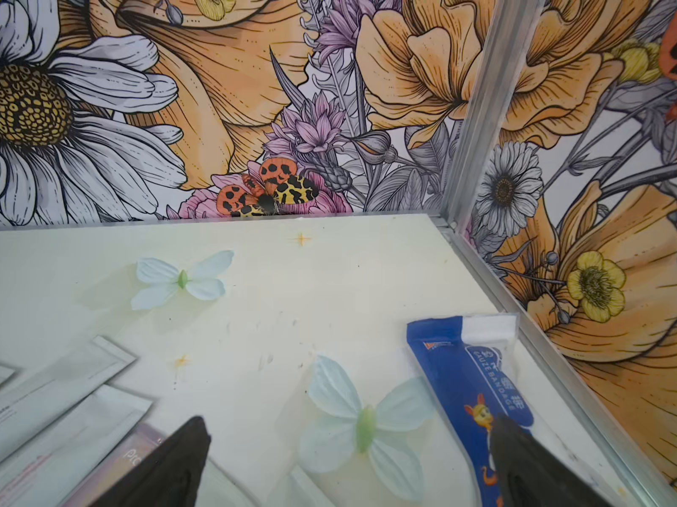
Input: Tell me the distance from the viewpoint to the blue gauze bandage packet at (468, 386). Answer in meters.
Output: 0.231
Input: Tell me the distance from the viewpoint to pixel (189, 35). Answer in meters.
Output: 0.328
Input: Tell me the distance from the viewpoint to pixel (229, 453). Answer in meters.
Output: 0.200
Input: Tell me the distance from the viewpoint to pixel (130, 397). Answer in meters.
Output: 0.225
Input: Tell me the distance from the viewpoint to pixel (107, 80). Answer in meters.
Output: 0.338
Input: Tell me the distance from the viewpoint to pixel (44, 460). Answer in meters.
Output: 0.189
